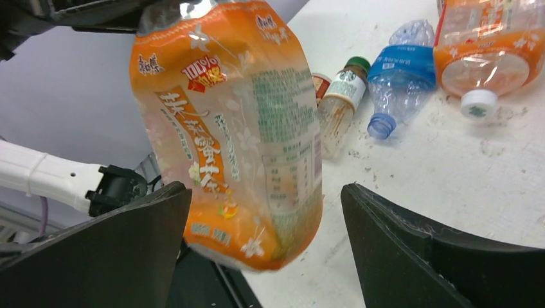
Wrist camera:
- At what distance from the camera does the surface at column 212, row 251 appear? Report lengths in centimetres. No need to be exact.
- 16 centimetres
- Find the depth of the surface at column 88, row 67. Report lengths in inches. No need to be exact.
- 24 inches
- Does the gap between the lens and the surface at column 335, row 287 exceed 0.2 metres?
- yes
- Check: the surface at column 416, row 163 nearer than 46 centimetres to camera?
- yes
